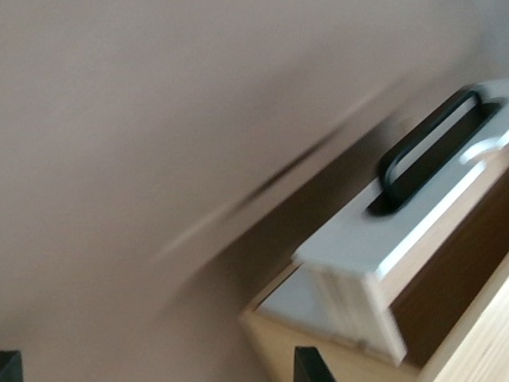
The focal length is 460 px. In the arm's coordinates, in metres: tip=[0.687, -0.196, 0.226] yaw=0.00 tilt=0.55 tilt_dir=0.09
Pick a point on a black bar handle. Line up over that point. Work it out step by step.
Black bar handle: pixel (394, 195)
Where the gripper would land: (22, 253)
Offset right in the picture: about 0.256 m
Offset up in the picture: about 0.041 m
Picture right, in the arm's axes = (cos(yaw), sin(yaw)) = (cos(0.00), sin(0.00)) = (1.000, 0.000)
Picture up, in the arm's axes = (-sin(yaw), cos(yaw)) = (0.000, 1.000)
Move = offset right * picture right + offset up * picture up = 0.256 * (1.000, 0.000) + 0.041 * (0.000, 1.000) = (0.256, 0.041) m
New position = tip + move = (0.687, -0.196) + (0.256, 0.041) = (0.943, -0.155) m
Distance to move = sqrt(0.256^2 + 0.041^2) = 0.259 m
Lined up before the move (within 0.02 m)? 0.259 >= 0.02, so no
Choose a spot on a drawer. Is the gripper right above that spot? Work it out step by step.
Drawer: pixel (429, 305)
Where the gripper would land: (22, 253)
Offset right in the picture: about 0.308 m
Offset up in the picture: about -0.058 m
Picture right, in the arm's axes = (cos(yaw), sin(yaw)) = (cos(0.00), sin(0.00)) = (1.000, 0.000)
Picture up, in the arm's axes = (-sin(yaw), cos(yaw)) = (0.000, 1.000)
Move = offset right * picture right + offset up * picture up = 0.308 * (1.000, 0.000) + (-0.058) * (0.000, 1.000) = (0.308, -0.058) m
New position = tip + move = (0.687, -0.196) + (0.308, -0.058) = (0.995, -0.254) m
Distance to move = sqrt(0.308^2 + (-0.058)^2) = 0.313 m
Lined up (within 0.02 m)? 0.313 >= 0.02, so no
